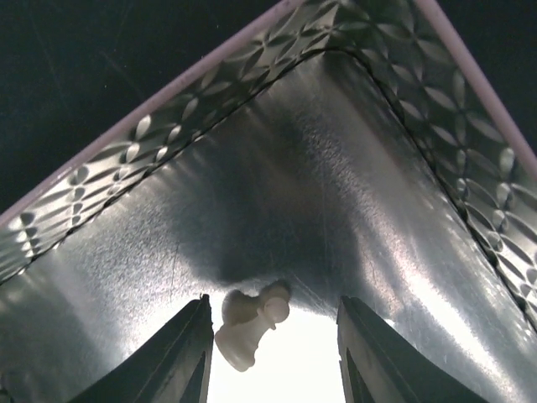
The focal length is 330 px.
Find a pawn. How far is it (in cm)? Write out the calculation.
Pixel: (237, 340)
Edges: (225, 358), (284, 299)
Span in pixels = sqrt((284 - 225)^2 + (358 - 299)^2) = 83 px
Physical span: about 2.5 cm
Depth = focal length * physical span / span in pixels = 330 * 2.5 / 83 = 9.9 cm
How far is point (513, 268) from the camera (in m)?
0.089
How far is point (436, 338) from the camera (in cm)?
10.6
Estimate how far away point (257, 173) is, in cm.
10.4
